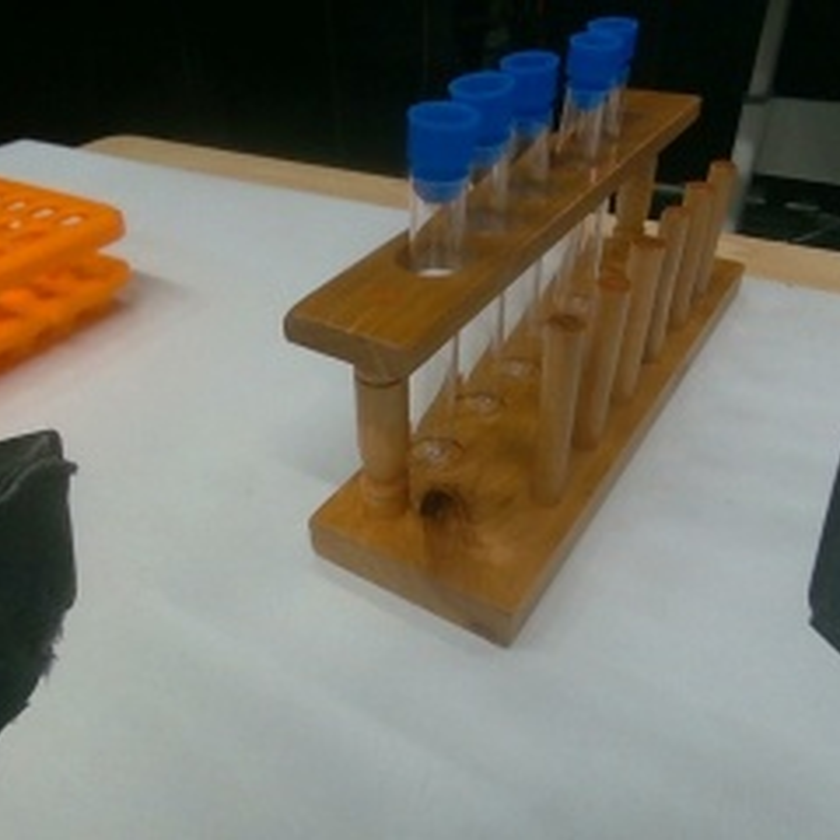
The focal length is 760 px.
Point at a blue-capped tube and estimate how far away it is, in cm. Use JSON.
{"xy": [442, 120], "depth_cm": 18.2}
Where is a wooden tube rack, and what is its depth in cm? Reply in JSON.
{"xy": [453, 533], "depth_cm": 21.8}
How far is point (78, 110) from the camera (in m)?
1.404
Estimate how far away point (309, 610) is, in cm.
21.7
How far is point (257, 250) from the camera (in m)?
0.430
